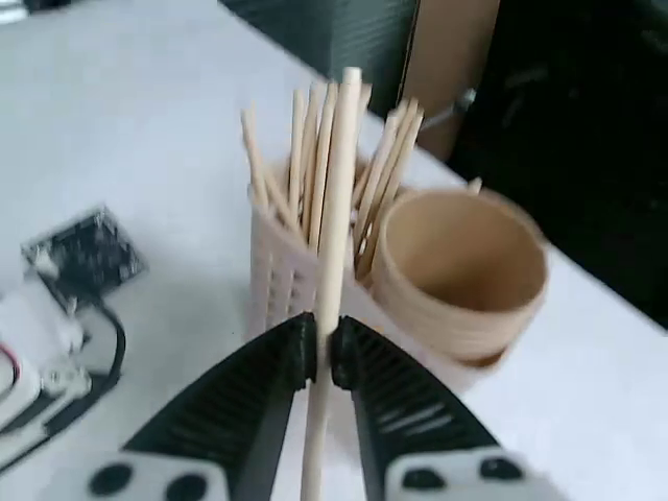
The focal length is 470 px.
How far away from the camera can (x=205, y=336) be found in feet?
1.232

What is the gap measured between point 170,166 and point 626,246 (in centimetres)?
63.6

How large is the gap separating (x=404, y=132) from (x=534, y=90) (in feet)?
1.653

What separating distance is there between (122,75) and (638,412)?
61.1cm

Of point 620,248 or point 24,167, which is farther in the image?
point 620,248

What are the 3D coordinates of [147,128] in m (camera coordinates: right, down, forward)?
(-0.203, -0.126, 0.488)

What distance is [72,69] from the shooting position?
516 mm

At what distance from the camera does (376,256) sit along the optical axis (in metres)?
0.214

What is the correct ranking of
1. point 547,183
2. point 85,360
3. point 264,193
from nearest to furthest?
1. point 264,193
2. point 85,360
3. point 547,183

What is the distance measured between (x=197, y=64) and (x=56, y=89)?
0.154m

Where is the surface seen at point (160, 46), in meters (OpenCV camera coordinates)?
(-0.221, -0.245, 0.567)

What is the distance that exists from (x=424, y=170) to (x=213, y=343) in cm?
30.0

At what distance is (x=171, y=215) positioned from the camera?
0.436 m

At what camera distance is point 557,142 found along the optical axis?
0.686m

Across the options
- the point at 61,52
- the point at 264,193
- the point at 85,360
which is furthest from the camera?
the point at 61,52

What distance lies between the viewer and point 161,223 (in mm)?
429

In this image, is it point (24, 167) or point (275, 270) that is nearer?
point (275, 270)

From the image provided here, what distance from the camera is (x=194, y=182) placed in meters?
0.463

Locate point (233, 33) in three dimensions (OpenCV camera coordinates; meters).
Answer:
(-0.143, -0.280, 0.610)

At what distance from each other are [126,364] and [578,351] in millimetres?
381

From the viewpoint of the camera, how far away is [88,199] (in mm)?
428

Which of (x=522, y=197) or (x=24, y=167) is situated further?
(x=522, y=197)

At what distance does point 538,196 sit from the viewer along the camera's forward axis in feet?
2.483
